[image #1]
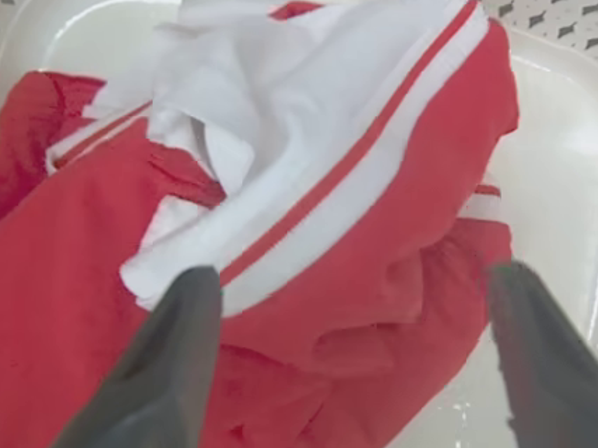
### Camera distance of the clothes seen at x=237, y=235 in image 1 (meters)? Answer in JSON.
{"answer_m": 0.185}

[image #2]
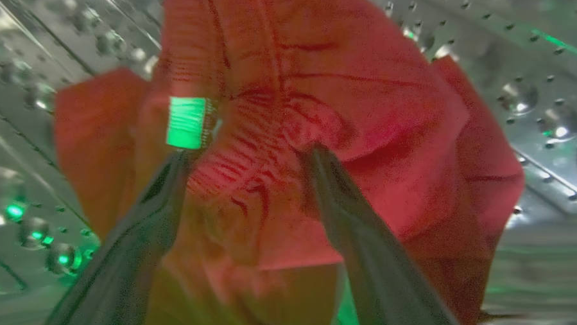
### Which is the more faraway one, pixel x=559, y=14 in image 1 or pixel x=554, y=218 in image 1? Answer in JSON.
{"answer": "pixel x=554, y=218 in image 1"}

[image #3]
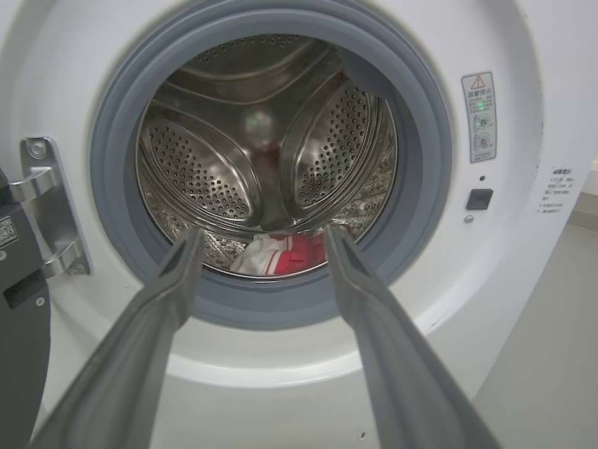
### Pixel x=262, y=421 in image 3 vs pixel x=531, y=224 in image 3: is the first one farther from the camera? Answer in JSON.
{"answer": true}

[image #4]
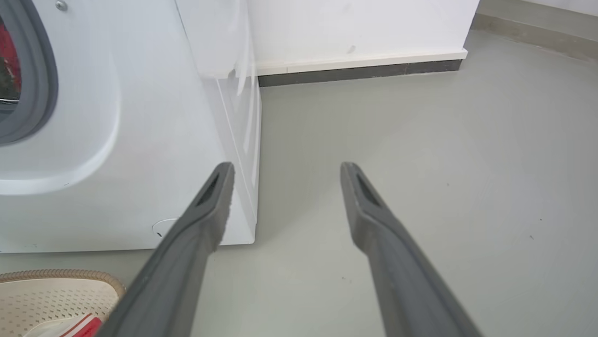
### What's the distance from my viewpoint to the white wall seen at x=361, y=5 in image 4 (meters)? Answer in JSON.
{"answer_m": 0.748}

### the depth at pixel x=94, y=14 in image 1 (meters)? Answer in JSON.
{"answer_m": 0.270}

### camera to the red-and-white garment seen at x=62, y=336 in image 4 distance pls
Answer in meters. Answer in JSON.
{"answer_m": 0.381}

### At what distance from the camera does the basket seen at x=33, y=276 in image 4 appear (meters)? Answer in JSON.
{"answer_m": 0.363}

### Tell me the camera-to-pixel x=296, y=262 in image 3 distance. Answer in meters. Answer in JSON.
{"answer_m": 0.491}

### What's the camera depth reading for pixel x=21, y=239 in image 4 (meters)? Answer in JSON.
{"answer_m": 0.469}

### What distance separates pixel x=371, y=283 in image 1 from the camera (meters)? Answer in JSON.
{"answer_m": 0.189}

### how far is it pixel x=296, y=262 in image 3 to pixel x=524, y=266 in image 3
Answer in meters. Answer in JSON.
{"answer_m": 0.287}

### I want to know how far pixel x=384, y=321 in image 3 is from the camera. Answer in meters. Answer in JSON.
{"answer_m": 0.073}

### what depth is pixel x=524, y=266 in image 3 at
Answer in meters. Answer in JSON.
{"answer_m": 0.359}

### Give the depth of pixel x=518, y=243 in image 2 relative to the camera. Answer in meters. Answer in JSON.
{"answer_m": 0.425}

